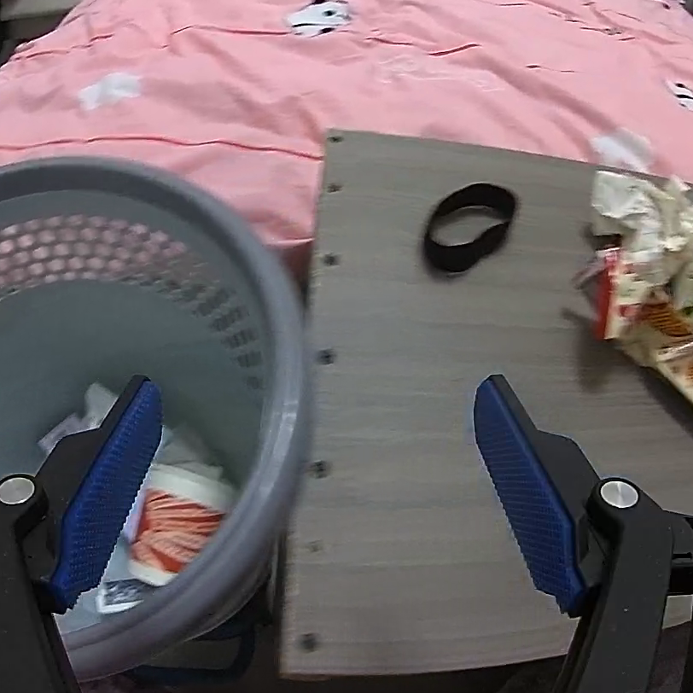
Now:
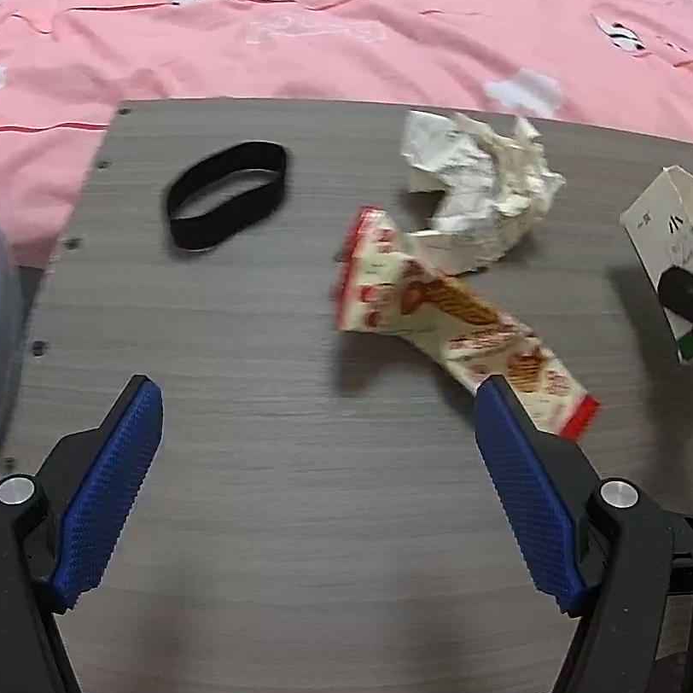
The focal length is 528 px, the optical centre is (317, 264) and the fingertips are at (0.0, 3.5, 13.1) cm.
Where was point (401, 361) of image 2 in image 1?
[618, 365]
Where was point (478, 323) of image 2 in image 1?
[675, 335]
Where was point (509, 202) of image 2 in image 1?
[671, 241]
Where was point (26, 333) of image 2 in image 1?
[310, 342]
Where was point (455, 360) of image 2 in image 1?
[663, 362]
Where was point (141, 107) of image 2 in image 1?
[351, 136]
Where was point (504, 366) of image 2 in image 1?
[687, 367]
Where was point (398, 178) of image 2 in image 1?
[583, 222]
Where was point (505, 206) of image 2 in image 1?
[669, 244]
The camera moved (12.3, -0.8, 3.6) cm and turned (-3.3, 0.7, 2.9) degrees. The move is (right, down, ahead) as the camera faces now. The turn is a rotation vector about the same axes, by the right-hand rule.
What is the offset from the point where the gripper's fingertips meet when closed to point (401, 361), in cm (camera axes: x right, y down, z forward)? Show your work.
Match in image 1: (618, 365)
Lens distortion: too large to triangulate
Estimated depth ≈ 20.9 cm
Right of the camera = (x − centre x) × depth / focal length = (401 − 317) × 20.9 / 528 = 3.3 cm
Down from the camera = (y − centre y) × depth / focal length = (361 − 264) × 20.9 / 528 = 3.8 cm
From the fingertips = (right, down, depth) − fingertips = (3.3, 3.8, 20.9) − (0.0, 3.5, 13.1) = (3.3, 0.3, 7.8) cm
Would closing now pinch that exact spot? no
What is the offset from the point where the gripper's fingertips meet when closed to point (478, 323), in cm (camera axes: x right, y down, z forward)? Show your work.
Match in image 1: (675, 335)
Lens distortion: too large to triangulate
Estimated depth ≈ 19.3 cm
Right of the camera ≈ 6.1 cm
Down from the camera ≈ 2.2 cm
From the fingertips = (right, down, depth) − fingertips = (6.1, 2.2, 19.3) − (0.0, 3.5, 13.1) = (6.1, -1.3, 6.2) cm
Would closing now pinch that exact spot? no
